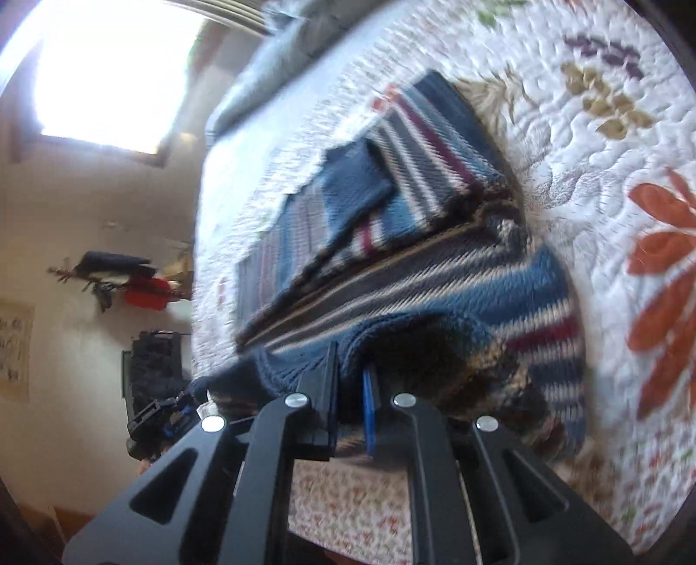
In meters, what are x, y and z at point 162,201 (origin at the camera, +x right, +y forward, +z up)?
(-1.881, 2.062, 0.835)

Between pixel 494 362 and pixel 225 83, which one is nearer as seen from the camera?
pixel 494 362

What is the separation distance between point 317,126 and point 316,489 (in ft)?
1.900

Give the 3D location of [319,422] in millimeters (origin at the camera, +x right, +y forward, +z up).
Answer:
(-10, 77, -44)

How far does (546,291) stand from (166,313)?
2.705 meters

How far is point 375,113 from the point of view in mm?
295

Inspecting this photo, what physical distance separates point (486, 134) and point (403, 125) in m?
0.092

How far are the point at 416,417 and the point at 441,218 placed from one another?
0.485 ft

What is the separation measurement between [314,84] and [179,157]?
198.4 centimetres

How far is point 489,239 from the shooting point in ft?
0.532

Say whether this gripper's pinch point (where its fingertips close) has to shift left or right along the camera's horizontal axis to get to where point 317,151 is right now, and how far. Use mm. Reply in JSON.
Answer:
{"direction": "left", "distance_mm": 57}

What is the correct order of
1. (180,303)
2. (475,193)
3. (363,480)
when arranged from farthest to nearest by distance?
(180,303), (363,480), (475,193)

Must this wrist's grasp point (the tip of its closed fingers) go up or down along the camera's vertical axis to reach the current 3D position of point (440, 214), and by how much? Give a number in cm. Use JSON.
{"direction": "up", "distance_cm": 8.8}

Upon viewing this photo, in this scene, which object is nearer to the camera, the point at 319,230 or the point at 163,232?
the point at 319,230

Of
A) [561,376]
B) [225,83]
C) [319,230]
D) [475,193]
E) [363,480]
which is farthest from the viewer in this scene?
[225,83]

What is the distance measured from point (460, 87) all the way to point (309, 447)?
30.1cm

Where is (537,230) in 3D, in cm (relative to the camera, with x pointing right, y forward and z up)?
(12.3, 14.1, 3.6)

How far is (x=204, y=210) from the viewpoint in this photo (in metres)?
1.097

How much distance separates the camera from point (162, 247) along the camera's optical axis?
7.524 feet

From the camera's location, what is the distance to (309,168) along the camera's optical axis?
41.6 centimetres

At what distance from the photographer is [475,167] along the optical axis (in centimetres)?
16.1

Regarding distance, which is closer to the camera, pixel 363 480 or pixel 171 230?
pixel 363 480

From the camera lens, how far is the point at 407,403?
8.3 centimetres

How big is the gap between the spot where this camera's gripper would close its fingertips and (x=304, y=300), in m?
0.193

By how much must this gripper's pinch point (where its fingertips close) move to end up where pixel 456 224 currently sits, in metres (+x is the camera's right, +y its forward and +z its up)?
(0.076, 0.051, 0.081)

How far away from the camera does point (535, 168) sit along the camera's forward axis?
0.469 ft

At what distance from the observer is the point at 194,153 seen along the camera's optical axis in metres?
1.759
